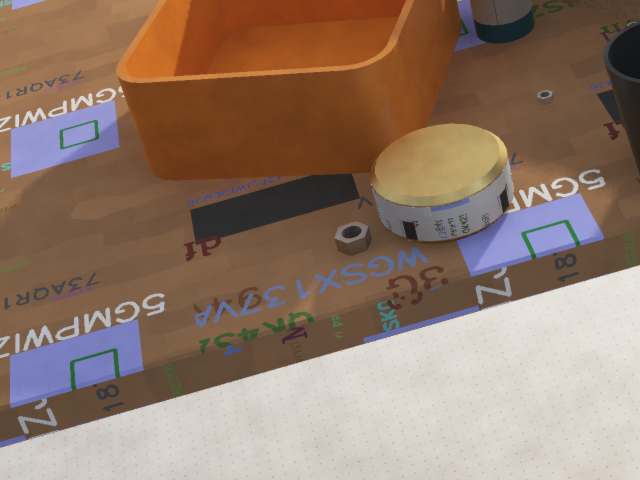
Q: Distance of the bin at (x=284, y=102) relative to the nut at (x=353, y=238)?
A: ~11.1 cm.
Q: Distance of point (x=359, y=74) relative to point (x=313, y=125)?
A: ~5.2 cm.
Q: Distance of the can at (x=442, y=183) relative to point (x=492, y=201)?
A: ~3.2 cm.
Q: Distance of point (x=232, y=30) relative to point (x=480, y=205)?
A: ~35.7 cm.
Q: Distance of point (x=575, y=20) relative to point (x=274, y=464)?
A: ~77.0 cm.
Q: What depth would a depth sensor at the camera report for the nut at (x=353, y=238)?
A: ~96.2 cm.
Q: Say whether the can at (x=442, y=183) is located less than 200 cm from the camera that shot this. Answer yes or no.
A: Yes.
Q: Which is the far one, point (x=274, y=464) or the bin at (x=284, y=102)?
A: Point (x=274, y=464).
